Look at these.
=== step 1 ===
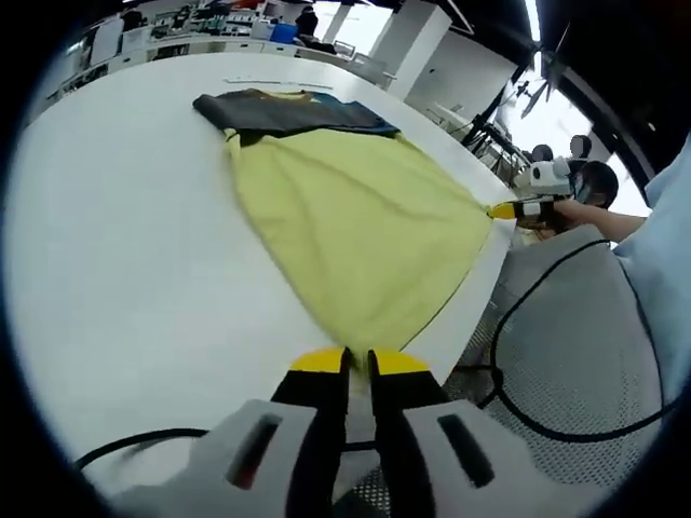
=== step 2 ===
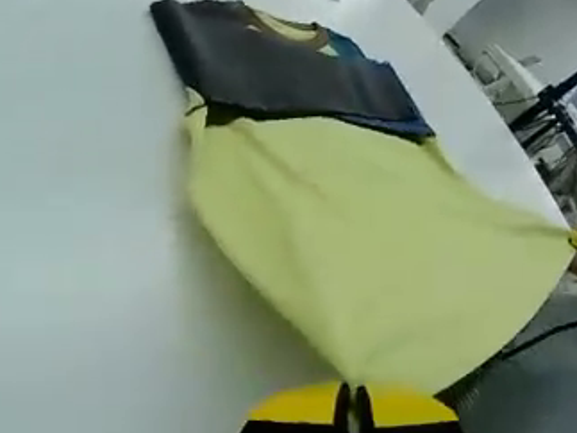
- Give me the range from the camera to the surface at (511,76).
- Approx. 76.7 inches.
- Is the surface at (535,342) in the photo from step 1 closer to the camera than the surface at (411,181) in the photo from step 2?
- Yes.
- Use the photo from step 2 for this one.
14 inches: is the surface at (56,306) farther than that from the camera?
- No.
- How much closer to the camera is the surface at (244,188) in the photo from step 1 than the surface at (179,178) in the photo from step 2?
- 3.0 inches.
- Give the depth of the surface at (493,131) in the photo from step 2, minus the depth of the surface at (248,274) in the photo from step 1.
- 22.5 inches.
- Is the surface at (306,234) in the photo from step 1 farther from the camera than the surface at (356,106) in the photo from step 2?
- No.
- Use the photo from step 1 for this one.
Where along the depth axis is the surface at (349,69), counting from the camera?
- Approx. 86.0 inches.
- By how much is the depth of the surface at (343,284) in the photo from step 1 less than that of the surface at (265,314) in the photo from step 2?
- 2.7 inches.
